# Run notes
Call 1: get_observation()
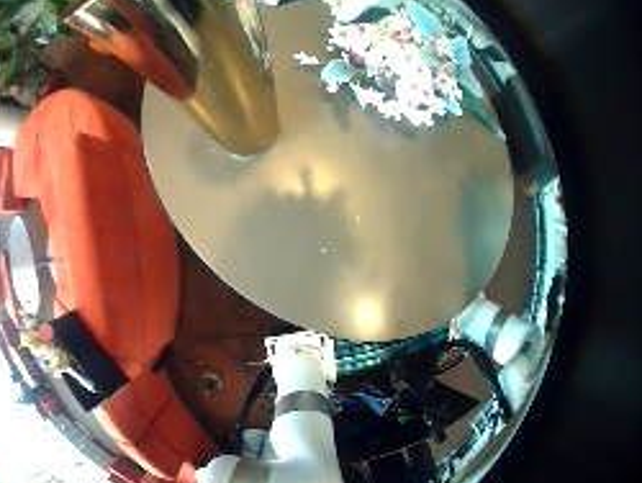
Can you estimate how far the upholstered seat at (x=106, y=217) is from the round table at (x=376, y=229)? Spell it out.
Eighty centimetres.
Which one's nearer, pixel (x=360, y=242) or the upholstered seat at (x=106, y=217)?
Pixel (x=360, y=242).
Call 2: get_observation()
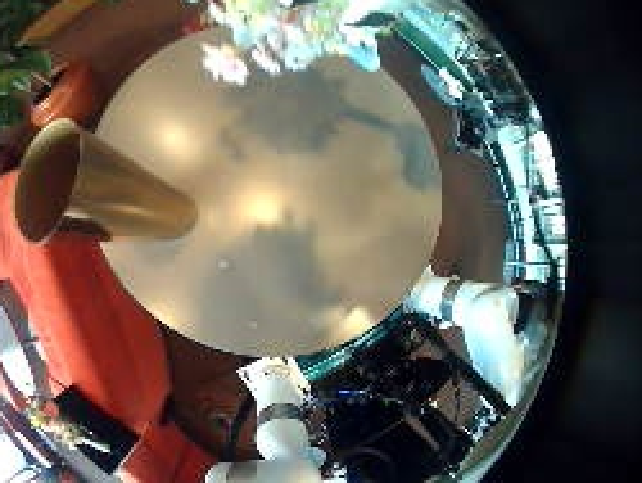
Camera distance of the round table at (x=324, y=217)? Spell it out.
Thirty-nine centimetres.
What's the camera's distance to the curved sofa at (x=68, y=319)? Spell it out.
Twenty-two centimetres.
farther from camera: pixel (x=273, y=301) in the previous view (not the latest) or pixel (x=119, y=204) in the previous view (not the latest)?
Pixel (x=119, y=204) in the previous view (not the latest).
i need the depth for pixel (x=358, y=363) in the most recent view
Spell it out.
Forty-eight centimetres.
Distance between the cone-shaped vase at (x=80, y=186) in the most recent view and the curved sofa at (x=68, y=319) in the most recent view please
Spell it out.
Seventy-eight centimetres.
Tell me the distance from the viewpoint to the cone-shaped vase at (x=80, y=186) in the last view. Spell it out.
Five centimetres.
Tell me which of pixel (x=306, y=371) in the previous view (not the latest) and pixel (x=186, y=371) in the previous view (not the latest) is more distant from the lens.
Pixel (x=186, y=371) in the previous view (not the latest).
